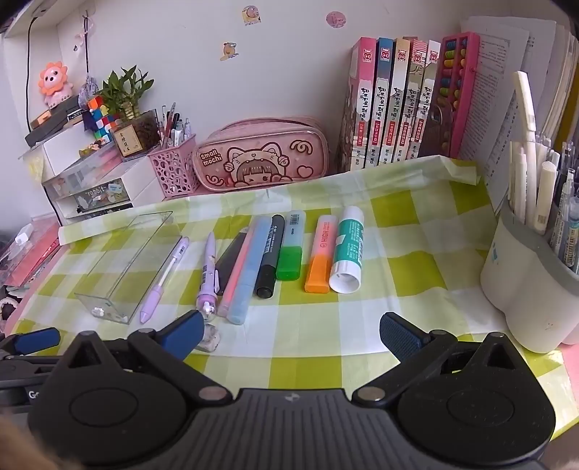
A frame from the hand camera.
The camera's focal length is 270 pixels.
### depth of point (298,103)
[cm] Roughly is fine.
From where the picture was taken, point (298,103) is about 43 cm away.

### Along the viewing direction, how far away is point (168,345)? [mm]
From where the picture was taken, point (168,345) is about 86 mm away.

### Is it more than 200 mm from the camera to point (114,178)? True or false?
True

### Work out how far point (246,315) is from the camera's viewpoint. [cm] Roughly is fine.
Point (246,315) lies at roughly 25 cm from the camera.

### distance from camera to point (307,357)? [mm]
The depth of point (307,357) is 205 mm.

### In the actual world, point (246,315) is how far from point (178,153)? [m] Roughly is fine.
Point (178,153) lies at a distance from point (246,315) of about 0.34 m.

